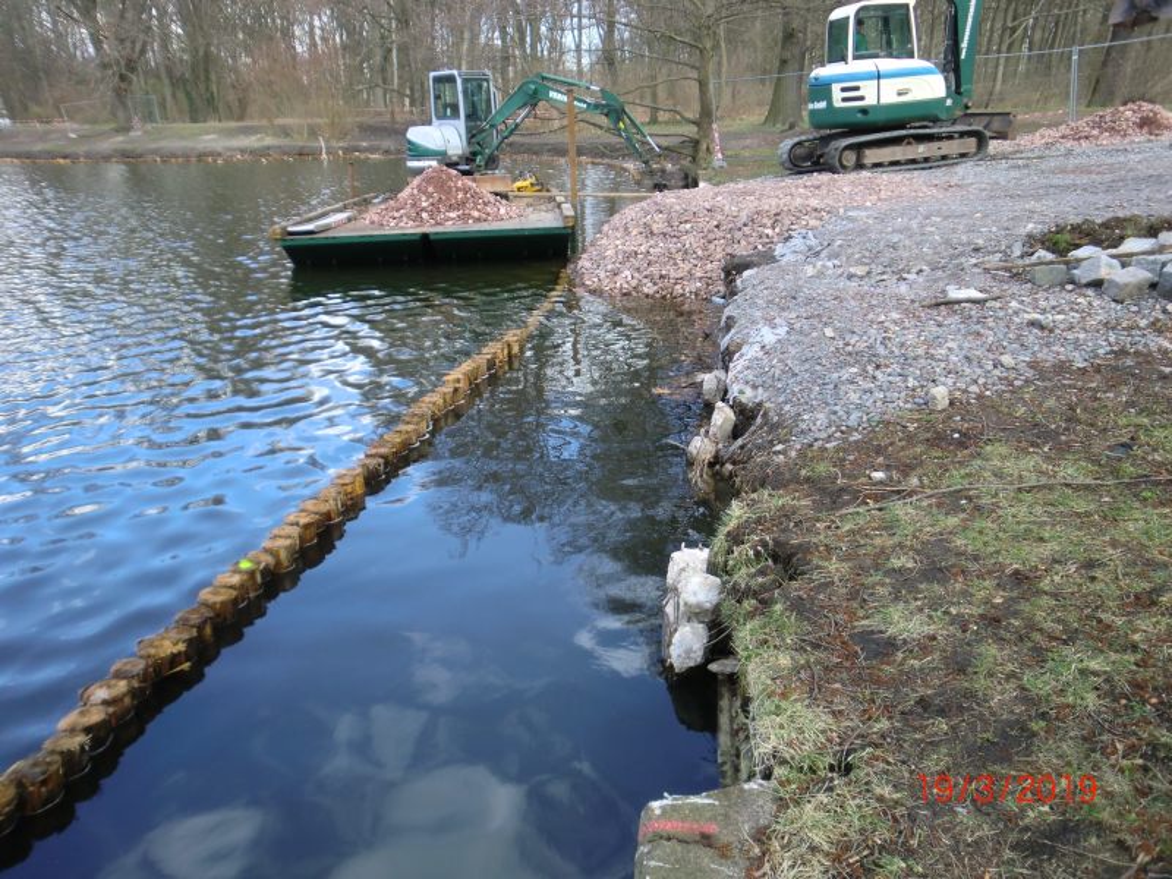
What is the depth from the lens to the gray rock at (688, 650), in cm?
325.0
